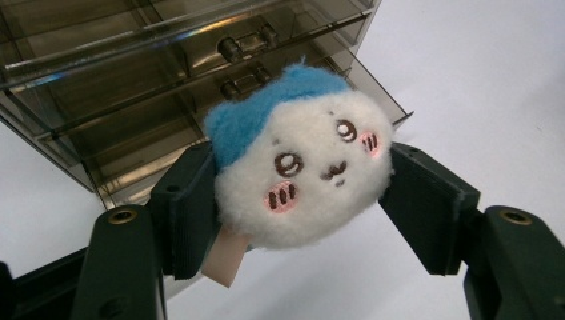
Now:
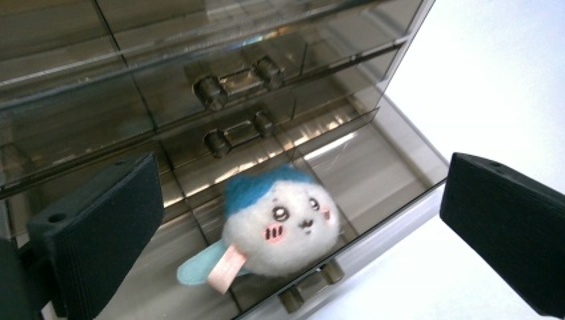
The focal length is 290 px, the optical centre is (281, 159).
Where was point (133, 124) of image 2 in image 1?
[174, 73]
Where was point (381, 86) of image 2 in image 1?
[353, 49]
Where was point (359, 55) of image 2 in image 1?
[334, 23]
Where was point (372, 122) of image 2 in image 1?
[346, 79]
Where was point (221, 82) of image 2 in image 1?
[236, 42]
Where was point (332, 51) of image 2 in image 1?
[313, 20]
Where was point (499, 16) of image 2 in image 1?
out of view
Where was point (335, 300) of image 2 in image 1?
hidden
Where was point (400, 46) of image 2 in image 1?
[366, 16]
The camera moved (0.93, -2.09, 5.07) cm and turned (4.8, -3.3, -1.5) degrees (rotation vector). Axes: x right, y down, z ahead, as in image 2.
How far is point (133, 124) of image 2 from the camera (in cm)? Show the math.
In image 1: (174, 73)
Lens distortion: small
With the camera's turn undone = (174, 73) rotated by (-4.8, 3.3, 1.5) degrees = (196, 98)
Disparity in x = 196 - 133 = 63 px
Pixels from centre = 196 - 281 = -85 px
Depth = (focal length × move right - pixels from centre × move ahead) / disparity = (290 × 0.93 - (-85) × 5.07) / 63 = (269.7 - (-430.95)) / 63 = 700.65 / 63 = 11.1 cm
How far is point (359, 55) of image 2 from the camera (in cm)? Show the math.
In image 1: (334, 23)
Lens distortion: small
With the camera's turn undone = (334, 23) rotated by (-4.8, 3.3, 1.5) degrees = (352, 52)
Disparity in x = 352 - 359 = -7 px, too small to triangulate
Depth ≈ 15.4 cm
